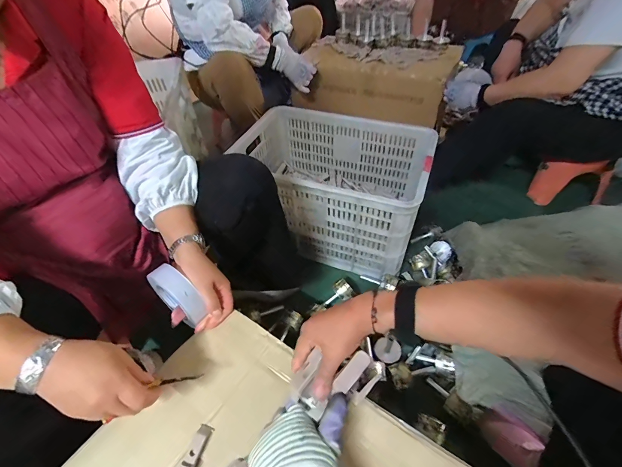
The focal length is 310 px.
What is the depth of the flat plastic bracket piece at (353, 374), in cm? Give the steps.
Edge pixels: (365, 352), (331, 393)
Physical size ≈ 6.6 cm
Apparent size = sqrt((365 - 331)^2 + (393 - 352)^2) = 53 px
Distance = focal length * physical size / apparent size = 310 * 6.6 / 53 = 38.6 cm
